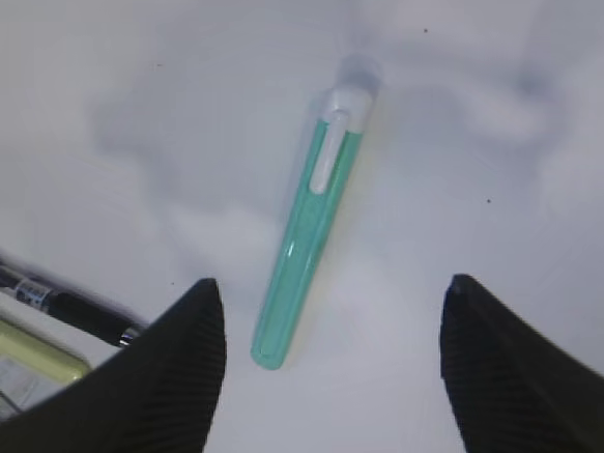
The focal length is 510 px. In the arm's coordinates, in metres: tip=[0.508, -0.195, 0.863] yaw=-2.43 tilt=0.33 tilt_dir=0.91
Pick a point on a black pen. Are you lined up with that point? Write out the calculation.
Black pen: pixel (67, 307)
Spot straight below the gripper: (386, 173)
Offset right in the picture ≈ -0.140 m
Offset up in the picture ≈ -0.083 m
Picture right, in the arm's axes = (cos(yaw), sin(yaw)) = (cos(-2.43), sin(-2.43)) = (-0.757, -0.653)
Picture up, in the arm's axes = (-sin(yaw), cos(yaw)) = (0.653, -0.757)
Move = offset right × picture right + offset up × picture up = -0.140 × (-0.757, -0.653) + (-0.083) × (0.653, -0.757) = (0.052, 0.154) m
Goal = tip + move = (0.508, -0.195) + (0.052, 0.154) = (0.560, -0.041) m
Length of the move = √(0.052² + 0.154²) = 0.163 m
Lined up (within 0.02 m)? 0.163 ≥ 0.02, so no
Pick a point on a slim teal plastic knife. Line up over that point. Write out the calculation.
Slim teal plastic knife: pixel (339, 129)
Spot straight below the gripper: (386, 173)
Offset right in the picture ≈ -0.014 m
Offset up in the picture ≈ 0.019 m
Picture right, in the arm's axes = (cos(yaw), sin(yaw)) = (cos(-2.43), sin(-2.43)) = (-0.757, -0.653)
Picture up, in the arm's axes = (-sin(yaw), cos(yaw)) = (0.653, -0.757)
Move = offset right × picture right + offset up × picture up = -0.014 × (-0.757, -0.653) + 0.019 × (0.653, -0.757) = (0.023, -0.005) m
Goal = tip + move = (0.508, -0.195) + (0.023, -0.005) = (0.531, -0.200) m
Length of the move = √(0.023² + (-0.005)²) = 0.024 m
Already lined up (within 0.02 m)? 0.024 ≥ 0.02, so no
